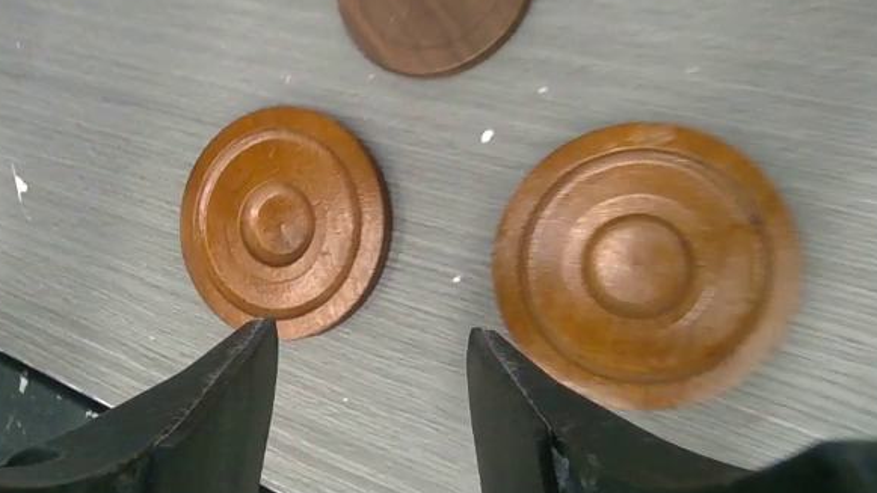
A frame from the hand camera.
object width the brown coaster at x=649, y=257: 10.8cm
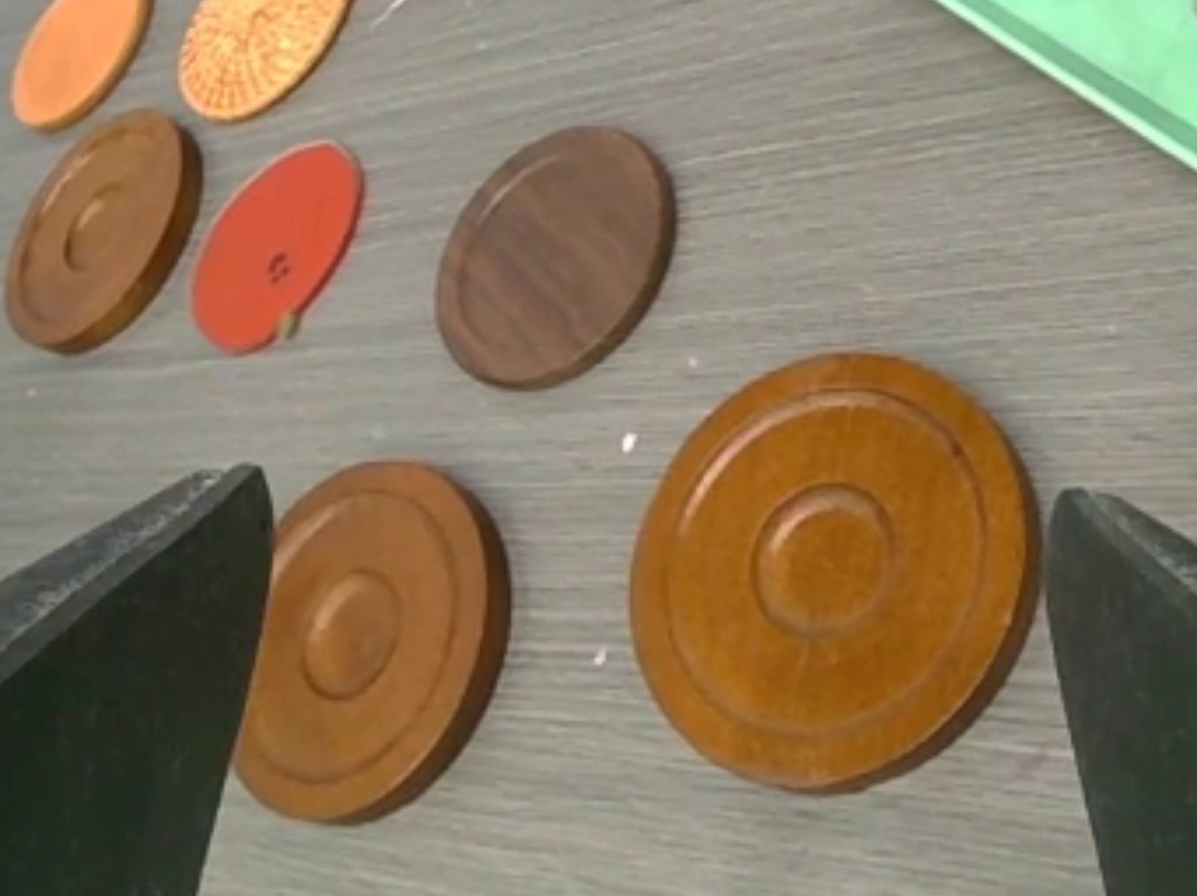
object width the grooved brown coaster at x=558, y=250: 9.1cm
